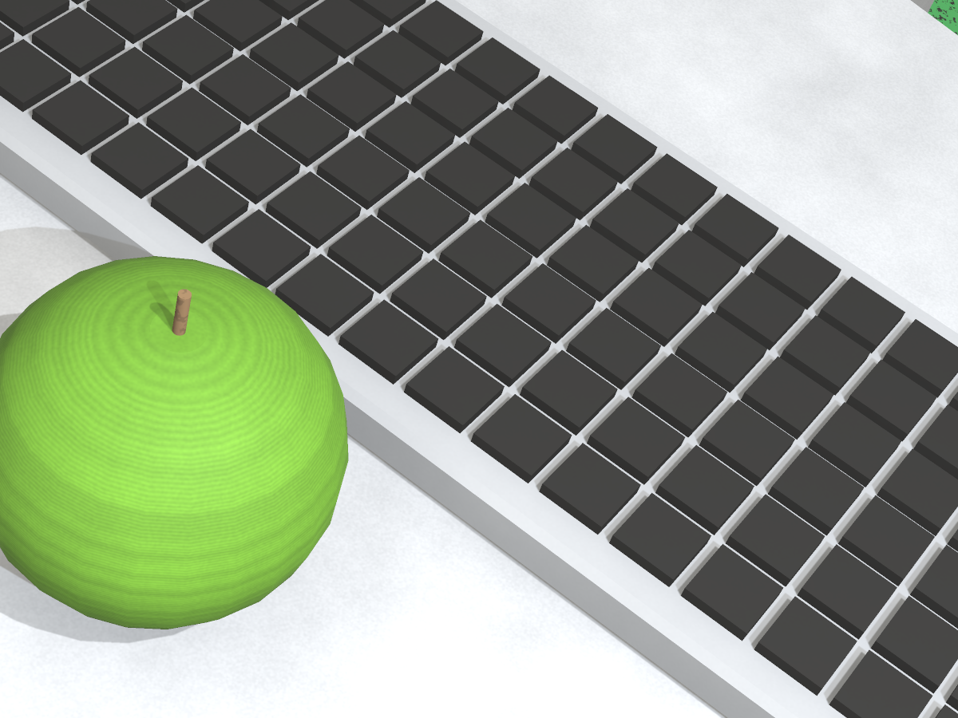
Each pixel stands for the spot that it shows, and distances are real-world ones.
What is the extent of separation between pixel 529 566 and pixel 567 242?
0.288 ft

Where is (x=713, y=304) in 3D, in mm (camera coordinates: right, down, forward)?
(57, -13, 472)

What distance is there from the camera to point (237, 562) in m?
0.360

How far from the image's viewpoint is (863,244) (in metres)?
0.519

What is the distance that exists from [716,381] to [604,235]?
0.049 meters

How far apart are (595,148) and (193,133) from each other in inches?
4.02

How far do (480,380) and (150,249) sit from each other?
82 mm

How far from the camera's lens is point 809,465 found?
441mm

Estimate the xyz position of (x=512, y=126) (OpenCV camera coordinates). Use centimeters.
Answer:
(0.8, -5.9, 49.2)

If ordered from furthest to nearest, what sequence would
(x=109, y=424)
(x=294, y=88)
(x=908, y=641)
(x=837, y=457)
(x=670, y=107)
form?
(x=670, y=107) > (x=294, y=88) > (x=837, y=457) > (x=908, y=641) > (x=109, y=424)

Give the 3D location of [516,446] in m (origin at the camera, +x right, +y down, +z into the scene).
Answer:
(0.008, 0.019, 0.425)

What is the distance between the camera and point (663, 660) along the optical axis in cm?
41.3

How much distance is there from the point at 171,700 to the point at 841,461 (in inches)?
6.37

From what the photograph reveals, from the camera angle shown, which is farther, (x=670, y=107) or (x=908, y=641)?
(x=670, y=107)

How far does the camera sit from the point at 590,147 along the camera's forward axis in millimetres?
494

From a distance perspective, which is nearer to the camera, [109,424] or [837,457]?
[109,424]

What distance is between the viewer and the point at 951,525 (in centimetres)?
44.3

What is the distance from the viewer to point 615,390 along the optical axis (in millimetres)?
442

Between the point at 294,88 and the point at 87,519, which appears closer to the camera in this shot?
the point at 87,519

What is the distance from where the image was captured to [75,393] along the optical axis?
1.151 ft

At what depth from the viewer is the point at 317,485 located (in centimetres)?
36.8

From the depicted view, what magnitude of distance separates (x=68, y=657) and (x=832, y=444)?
17.8 centimetres

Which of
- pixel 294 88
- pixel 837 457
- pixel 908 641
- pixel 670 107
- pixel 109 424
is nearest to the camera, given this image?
pixel 109 424
